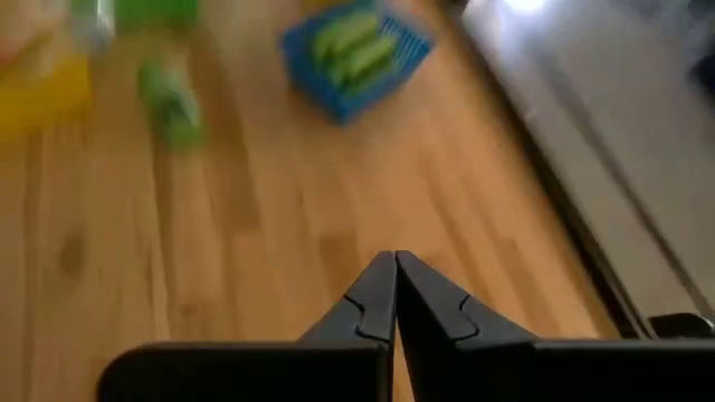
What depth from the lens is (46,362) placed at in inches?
9.76

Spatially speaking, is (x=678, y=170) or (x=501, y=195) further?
(x=678, y=170)

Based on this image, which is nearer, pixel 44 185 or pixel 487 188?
pixel 44 185

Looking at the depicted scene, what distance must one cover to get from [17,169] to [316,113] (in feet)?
0.888

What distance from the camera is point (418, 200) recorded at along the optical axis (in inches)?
14.78

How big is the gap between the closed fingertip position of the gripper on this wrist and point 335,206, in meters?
0.246

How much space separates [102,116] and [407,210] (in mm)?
310

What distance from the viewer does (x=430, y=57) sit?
0.483 metres

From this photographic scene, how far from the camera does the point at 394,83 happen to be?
0.409 metres

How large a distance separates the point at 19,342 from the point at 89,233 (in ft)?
0.278

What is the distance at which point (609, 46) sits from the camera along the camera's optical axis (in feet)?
6.588

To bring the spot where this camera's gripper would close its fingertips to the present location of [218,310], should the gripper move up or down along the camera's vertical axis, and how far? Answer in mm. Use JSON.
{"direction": "down", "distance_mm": 69}

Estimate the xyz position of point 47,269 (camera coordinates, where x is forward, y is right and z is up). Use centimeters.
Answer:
(27.4, -24.3, -5.3)

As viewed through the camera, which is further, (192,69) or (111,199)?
(192,69)

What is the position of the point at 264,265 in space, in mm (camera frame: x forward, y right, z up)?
(311, -86, -56)

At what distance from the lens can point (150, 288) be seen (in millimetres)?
283

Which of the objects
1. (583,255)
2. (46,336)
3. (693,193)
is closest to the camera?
(46,336)

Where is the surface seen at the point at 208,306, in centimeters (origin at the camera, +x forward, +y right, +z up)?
(28.6, -12.4, -8.4)

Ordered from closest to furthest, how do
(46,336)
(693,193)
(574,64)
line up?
(46,336) → (693,193) → (574,64)

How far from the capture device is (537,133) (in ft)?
1.458

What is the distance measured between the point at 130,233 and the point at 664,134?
2.247 metres

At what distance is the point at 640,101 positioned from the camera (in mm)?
1844

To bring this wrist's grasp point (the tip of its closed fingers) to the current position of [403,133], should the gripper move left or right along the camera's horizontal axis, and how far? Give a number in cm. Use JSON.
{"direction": "right", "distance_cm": 3.5}

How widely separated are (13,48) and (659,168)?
84.24 inches

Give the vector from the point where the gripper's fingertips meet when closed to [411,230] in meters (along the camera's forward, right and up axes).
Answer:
(0.248, 0.036, -0.011)

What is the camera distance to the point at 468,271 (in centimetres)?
34.9

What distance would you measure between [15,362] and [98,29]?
0.837ft
